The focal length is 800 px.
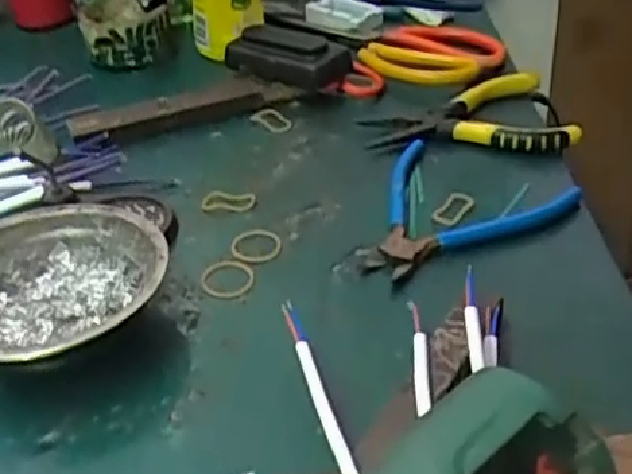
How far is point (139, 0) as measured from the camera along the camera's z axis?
0.68 m

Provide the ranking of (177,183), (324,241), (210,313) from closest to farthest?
(210,313), (324,241), (177,183)

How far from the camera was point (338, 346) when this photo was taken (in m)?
0.42

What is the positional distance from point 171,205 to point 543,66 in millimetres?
462

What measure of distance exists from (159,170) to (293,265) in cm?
13.5

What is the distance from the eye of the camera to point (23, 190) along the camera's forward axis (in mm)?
527

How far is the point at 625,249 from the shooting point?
2.839ft

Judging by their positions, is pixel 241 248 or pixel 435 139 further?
pixel 435 139

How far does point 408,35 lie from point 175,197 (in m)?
0.24

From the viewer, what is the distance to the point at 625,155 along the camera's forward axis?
925 mm

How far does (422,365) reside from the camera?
0.37 meters

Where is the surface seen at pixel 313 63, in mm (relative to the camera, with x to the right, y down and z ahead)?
(-2, -125, 578)

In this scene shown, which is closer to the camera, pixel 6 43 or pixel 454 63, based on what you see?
pixel 454 63

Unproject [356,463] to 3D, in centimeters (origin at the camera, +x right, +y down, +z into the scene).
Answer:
(1.6, 9.1, 32.0)

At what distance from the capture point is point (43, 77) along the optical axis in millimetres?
643

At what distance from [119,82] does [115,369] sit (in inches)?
12.92

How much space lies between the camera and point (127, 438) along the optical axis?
37.7 centimetres

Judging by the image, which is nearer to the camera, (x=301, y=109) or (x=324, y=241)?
(x=324, y=241)

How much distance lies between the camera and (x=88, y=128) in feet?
1.90

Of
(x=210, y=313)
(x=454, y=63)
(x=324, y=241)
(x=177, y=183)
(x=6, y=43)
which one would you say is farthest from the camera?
(x=6, y=43)

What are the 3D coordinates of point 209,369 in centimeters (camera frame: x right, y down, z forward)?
(-5.5, 6.9, 41.2)

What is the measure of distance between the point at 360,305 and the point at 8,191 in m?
0.25

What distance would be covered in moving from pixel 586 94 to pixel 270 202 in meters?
0.45
